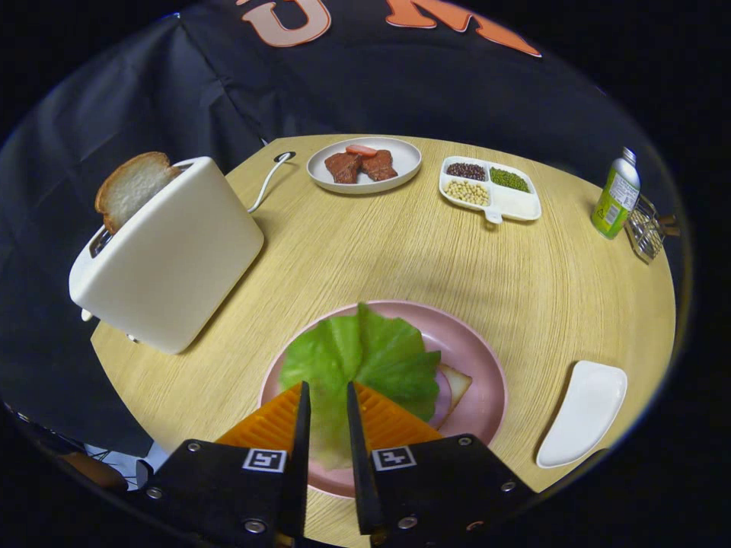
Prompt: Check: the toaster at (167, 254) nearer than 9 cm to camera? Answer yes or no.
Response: No.

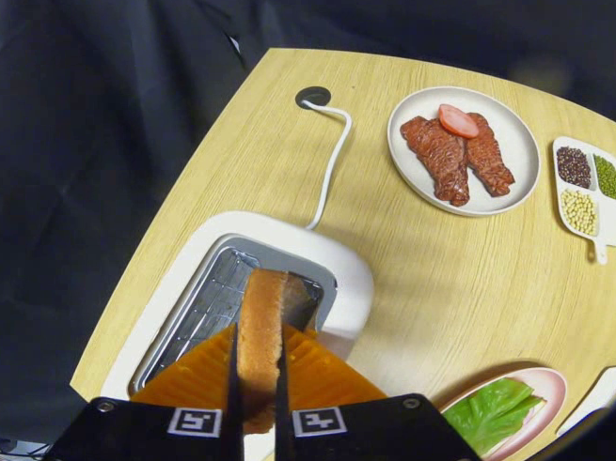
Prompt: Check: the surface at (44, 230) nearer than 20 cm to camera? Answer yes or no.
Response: No.

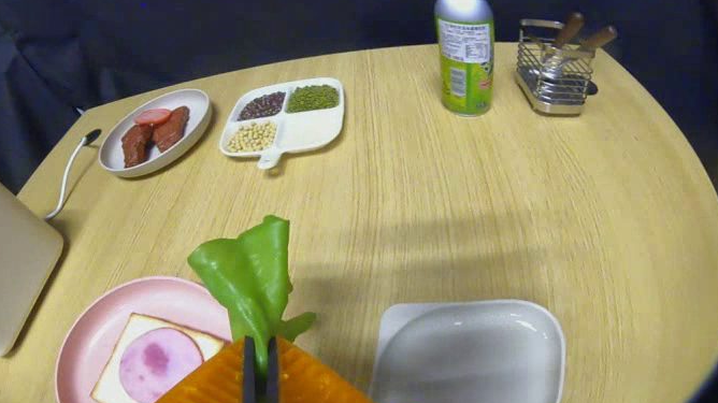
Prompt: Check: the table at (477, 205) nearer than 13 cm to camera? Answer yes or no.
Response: No.

